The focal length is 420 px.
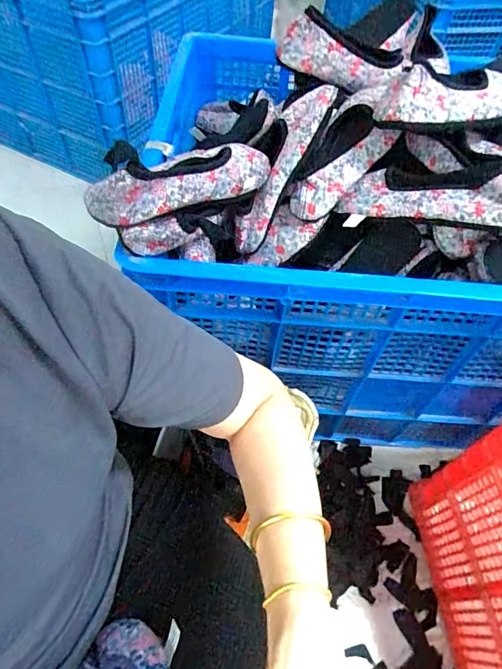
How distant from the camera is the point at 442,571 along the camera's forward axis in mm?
781

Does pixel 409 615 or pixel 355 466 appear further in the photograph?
pixel 355 466

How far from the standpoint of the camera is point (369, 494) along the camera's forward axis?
885mm

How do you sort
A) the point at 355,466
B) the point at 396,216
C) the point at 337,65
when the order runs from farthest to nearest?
the point at 355,466, the point at 337,65, the point at 396,216

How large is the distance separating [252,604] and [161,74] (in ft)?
3.92

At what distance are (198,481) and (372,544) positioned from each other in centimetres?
47.4

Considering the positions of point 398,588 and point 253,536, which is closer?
point 253,536

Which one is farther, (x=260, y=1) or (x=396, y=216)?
(x=260, y=1)

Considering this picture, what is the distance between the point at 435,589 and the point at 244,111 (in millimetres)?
1014

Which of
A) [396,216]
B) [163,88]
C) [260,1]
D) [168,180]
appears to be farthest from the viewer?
[260,1]

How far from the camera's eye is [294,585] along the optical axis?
263 millimetres

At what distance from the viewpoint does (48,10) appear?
3.443 ft

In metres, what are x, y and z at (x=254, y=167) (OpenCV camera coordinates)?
(0.005, -0.219, 0.555)

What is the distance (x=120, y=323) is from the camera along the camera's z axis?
25.3cm

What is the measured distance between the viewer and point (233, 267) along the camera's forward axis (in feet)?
1.66

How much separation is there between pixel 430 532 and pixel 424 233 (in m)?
0.58

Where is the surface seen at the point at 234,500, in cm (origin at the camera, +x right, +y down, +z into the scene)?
(-2.1, 21.0, 53.8)

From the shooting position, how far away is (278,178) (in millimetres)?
586

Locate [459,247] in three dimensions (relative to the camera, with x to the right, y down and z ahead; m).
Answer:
(0.290, -0.121, 0.588)

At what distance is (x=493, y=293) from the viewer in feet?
1.68

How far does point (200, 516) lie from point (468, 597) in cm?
50.8

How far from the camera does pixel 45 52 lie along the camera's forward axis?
113.8 cm

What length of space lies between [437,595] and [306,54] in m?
0.96
